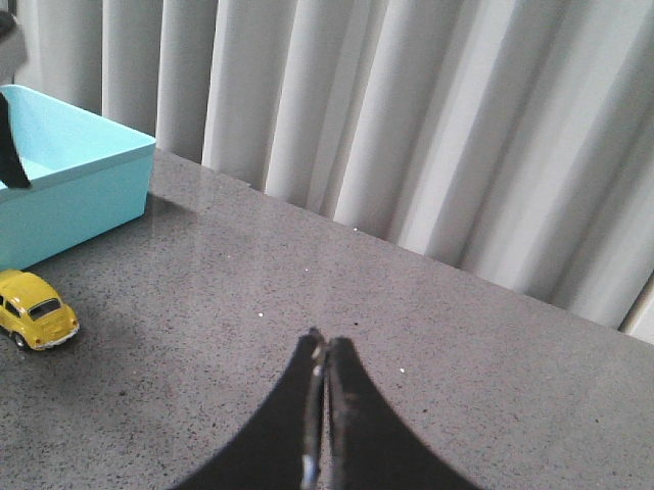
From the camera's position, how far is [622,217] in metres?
0.623

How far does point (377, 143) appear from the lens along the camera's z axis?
2.192 ft

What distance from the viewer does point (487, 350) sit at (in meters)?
0.550

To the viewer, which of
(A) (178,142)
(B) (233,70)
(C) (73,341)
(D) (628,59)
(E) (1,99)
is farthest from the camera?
(A) (178,142)

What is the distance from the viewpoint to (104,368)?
0.423m

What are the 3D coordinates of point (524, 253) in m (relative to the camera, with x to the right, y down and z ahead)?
(0.256, 0.026, 0.663)

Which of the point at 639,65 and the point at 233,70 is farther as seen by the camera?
the point at 233,70

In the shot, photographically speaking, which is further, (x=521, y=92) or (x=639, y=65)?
(x=521, y=92)

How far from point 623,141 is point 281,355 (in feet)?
1.522

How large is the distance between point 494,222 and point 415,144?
152 millimetres

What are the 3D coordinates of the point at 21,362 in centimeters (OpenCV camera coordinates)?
(-25.1, 10.5, 41.0)

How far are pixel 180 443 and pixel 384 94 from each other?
46.1 cm

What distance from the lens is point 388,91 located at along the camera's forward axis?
0.634 m

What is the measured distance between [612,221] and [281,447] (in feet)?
2.201

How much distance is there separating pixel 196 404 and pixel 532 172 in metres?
0.482

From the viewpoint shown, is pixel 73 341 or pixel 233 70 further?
pixel 233 70

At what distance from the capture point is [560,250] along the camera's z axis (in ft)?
2.153

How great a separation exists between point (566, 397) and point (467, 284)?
0.194 m

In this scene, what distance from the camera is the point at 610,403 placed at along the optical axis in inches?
20.34

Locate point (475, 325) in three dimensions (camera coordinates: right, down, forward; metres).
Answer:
(0.170, 0.107, 0.588)

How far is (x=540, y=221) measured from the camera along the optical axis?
2.095 ft

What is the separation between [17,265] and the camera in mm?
496

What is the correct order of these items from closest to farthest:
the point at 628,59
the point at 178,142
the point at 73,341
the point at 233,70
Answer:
1. the point at 73,341
2. the point at 628,59
3. the point at 233,70
4. the point at 178,142
